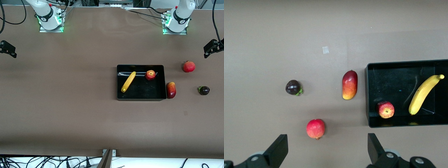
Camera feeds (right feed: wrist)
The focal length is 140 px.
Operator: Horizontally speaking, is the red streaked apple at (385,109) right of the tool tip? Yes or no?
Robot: Yes.
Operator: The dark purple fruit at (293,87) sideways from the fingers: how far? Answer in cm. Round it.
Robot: Left by 17 centimeters.
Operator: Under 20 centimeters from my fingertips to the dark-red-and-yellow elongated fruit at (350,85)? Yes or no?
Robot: No.
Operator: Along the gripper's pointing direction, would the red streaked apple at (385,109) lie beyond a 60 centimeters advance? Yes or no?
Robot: No.
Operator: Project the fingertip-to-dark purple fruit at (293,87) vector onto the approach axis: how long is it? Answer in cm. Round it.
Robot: Approx. 39 centimeters.
